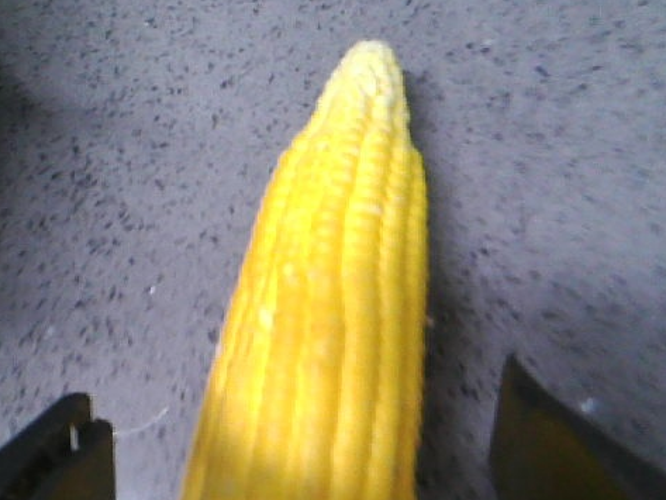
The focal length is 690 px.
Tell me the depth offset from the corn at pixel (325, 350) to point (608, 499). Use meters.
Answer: -0.064 m
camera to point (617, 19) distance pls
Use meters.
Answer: 0.215 m
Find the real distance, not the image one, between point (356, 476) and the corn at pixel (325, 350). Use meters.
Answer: 0.026 m
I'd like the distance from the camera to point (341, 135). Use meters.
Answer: 0.170 m
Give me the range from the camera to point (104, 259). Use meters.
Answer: 0.207 m
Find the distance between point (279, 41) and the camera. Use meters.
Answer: 0.227 m
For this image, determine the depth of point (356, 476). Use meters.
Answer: 0.138 m
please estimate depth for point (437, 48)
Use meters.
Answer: 0.219 m
